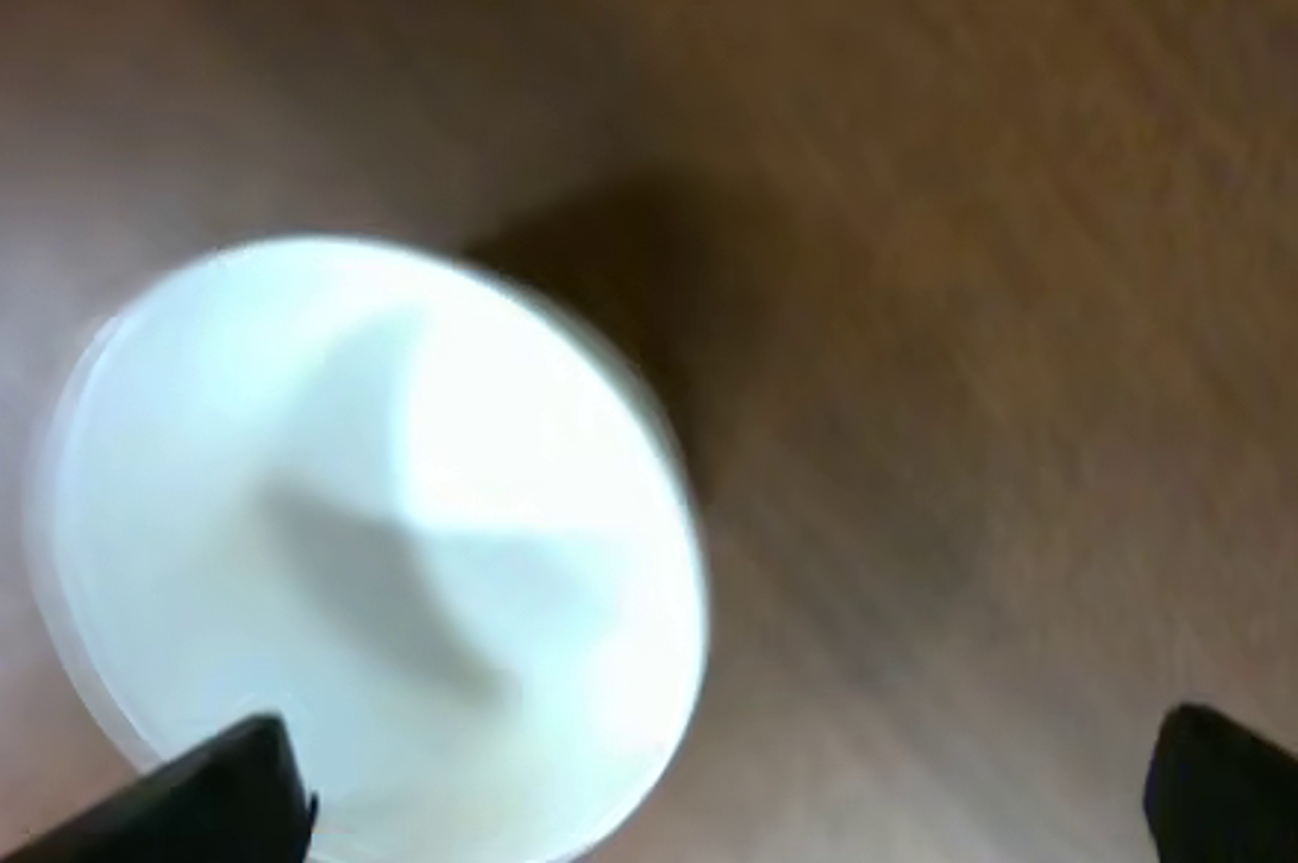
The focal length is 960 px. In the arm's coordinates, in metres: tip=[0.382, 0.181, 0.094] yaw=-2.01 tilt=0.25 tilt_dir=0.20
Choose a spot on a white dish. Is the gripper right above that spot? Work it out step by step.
White dish: at (368, 567)
Spot straight below the gripper: (811, 466)
Gap right in the picture ~ -0.097 m
Gap up in the picture ~ -0.028 m
Picture right, in the arm's axes = (cos(yaw), sin(yaw)) = (cos(-2.01), sin(-2.01)) = (-0.425, -0.905)
Picture up, in the arm's axes = (-sin(yaw), cos(yaw)) = (0.905, -0.425)
Move = gap right * picture right + gap up * picture up = -0.097 * (-0.425, -0.905) + (-0.028) * (0.905, -0.425) = (0.016, 0.100) m
Goal = tip + move = (0.382, 0.181) + (0.016, 0.100) = (0.398, 0.281) m
Length of the move = sqrt(0.016**2 + 0.100**2) = 0.101 m
Lined up (within 0.02 m)? 0.101 >= 0.02, so no
